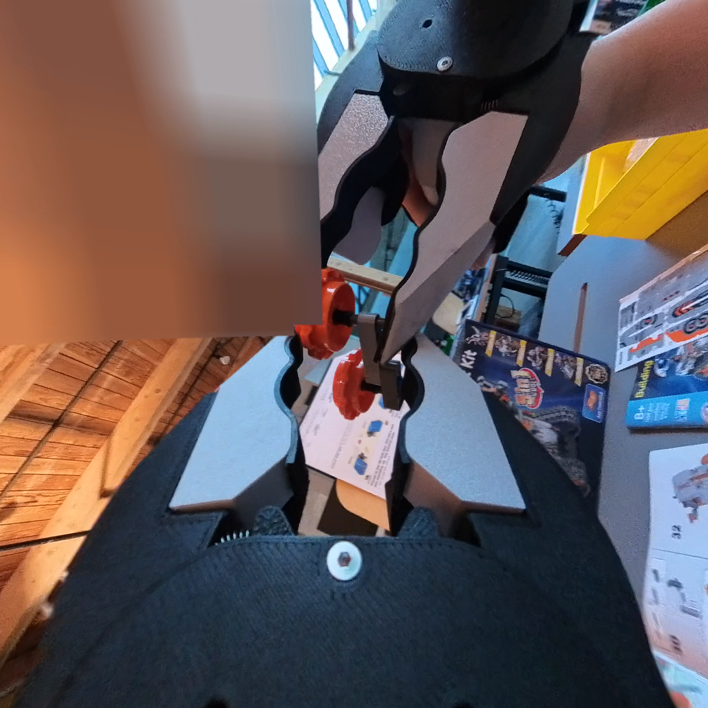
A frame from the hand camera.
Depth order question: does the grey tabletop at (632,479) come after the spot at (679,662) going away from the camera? yes
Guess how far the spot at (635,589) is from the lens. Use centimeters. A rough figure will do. 30 centimeters from the camera.
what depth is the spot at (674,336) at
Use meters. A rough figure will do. Roughly 0.35 meters from the viewpoint.
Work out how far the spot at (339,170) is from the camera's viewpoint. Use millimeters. About 125 millimeters from the camera.
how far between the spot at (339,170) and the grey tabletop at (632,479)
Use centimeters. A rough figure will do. ~46 centimeters
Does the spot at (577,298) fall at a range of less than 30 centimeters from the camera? no
